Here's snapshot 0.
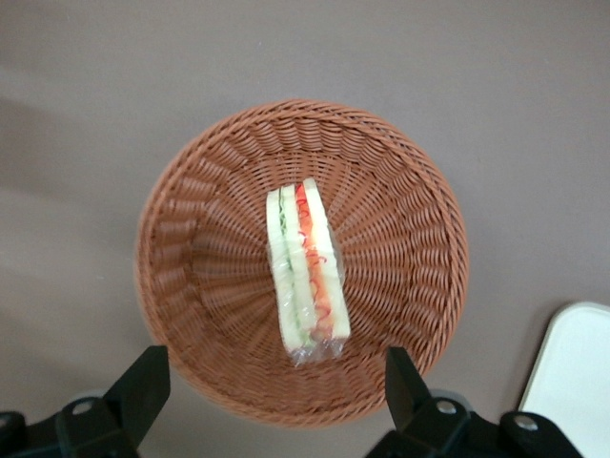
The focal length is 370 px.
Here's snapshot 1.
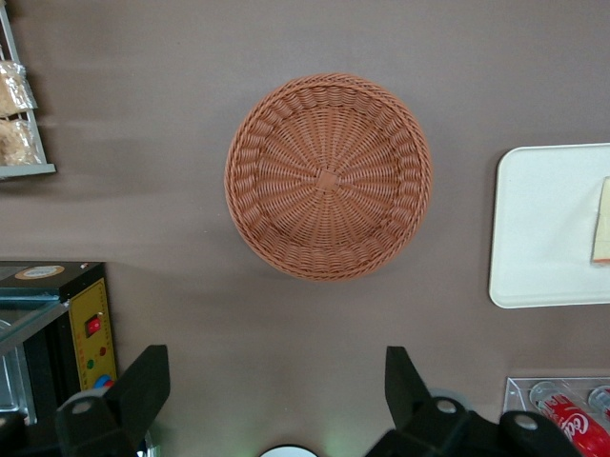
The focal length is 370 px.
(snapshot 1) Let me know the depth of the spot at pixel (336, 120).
54.7 cm.
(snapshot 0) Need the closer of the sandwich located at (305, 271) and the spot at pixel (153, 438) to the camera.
The sandwich located at (305, 271).
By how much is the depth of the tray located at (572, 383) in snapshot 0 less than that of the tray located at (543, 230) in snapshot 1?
20.6 cm.
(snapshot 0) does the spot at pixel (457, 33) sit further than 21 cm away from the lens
Yes.
